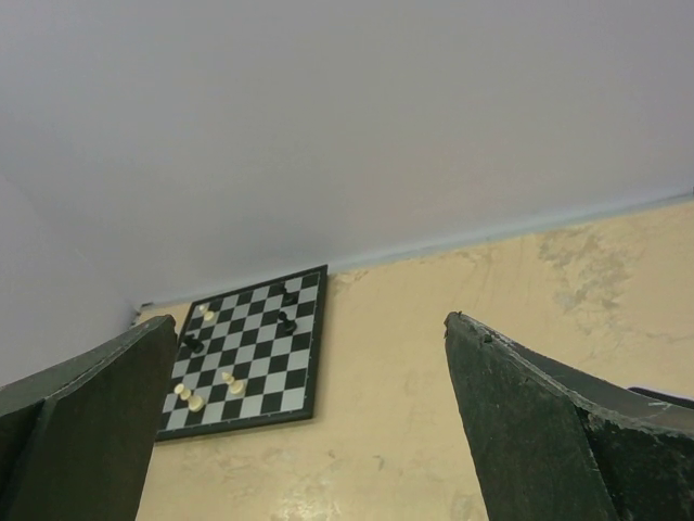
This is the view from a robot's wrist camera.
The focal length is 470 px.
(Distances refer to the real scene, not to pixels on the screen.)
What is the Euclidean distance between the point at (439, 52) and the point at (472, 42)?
roughly 0.041 m
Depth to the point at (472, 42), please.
roughly 0.618 m
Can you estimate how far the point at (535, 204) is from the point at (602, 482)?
roughly 0.756 m
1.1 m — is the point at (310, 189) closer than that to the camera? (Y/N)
Y
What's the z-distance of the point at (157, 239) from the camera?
roughly 0.939 m
